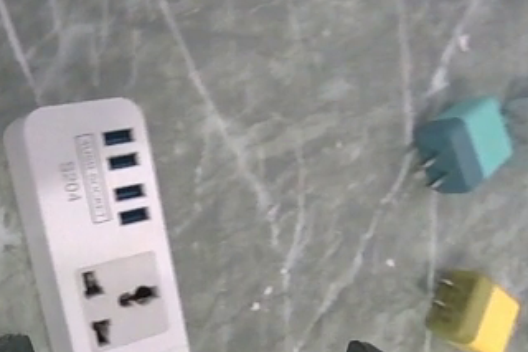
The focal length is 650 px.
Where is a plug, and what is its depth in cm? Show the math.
Pixel: (472, 316)
Opposite edges: (434, 298), (513, 327)
Apparent span = √((513 − 434)² + (327 − 298)²) = 84 px
Real span ≈ 5.1 cm
Depth = focal length × real span ÷ apparent span = 650 × 5.1 ÷ 84 = 39.5 cm
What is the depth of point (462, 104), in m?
0.368
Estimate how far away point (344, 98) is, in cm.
34.2
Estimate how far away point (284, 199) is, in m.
0.329
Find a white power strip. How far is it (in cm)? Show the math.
Pixel: (80, 156)
Opposite edges: (43, 312), (176, 285)
Apparent span = √((176 − 43)² + (312 − 285)²) = 136 px
Real span ≈ 5.4 cm
Depth = focal length × real span ÷ apparent span = 650 × 5.4 ÷ 136 = 25.8 cm
